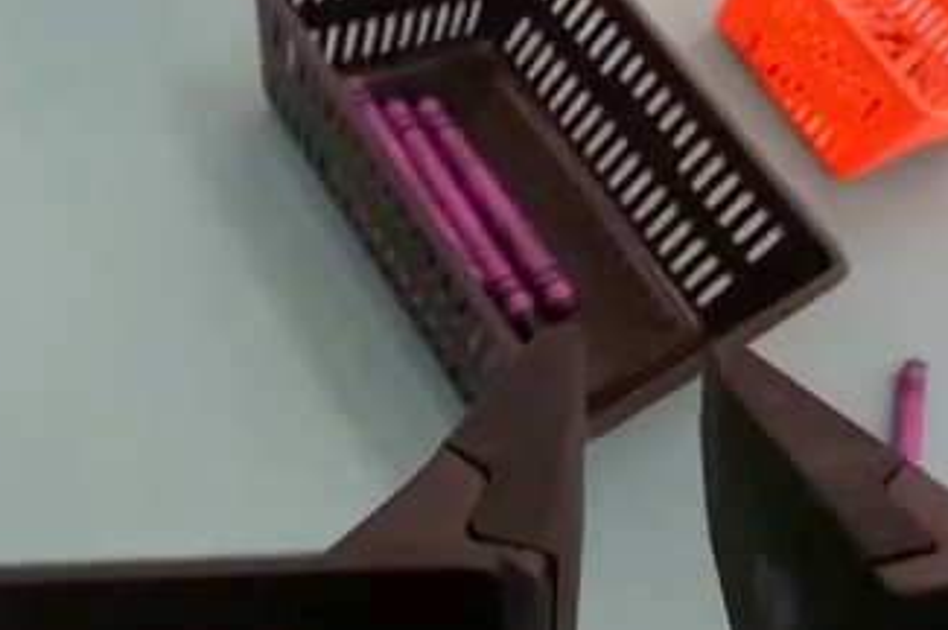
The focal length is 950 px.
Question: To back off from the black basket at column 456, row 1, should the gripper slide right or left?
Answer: right

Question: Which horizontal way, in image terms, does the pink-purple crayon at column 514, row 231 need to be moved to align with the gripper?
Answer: right

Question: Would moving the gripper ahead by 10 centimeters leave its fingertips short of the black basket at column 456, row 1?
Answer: yes

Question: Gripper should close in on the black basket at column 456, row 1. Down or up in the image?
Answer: up

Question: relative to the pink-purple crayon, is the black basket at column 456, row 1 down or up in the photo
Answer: up

